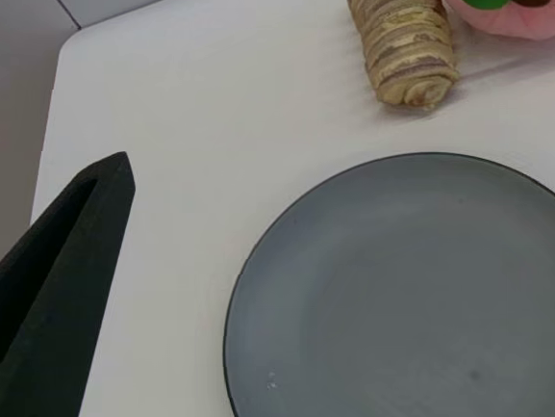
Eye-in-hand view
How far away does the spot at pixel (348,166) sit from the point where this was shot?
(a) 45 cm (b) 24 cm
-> a
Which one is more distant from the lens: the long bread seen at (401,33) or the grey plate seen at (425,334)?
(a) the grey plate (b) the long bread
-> b
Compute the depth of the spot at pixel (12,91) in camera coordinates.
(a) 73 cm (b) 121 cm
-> a
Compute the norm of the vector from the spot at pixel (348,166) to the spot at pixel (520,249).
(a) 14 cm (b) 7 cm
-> a
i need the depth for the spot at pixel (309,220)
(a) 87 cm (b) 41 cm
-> b
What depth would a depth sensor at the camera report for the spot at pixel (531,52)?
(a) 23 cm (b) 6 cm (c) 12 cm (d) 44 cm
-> d
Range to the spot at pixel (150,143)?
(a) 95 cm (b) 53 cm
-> b
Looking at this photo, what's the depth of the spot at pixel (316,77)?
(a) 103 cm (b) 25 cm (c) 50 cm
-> c
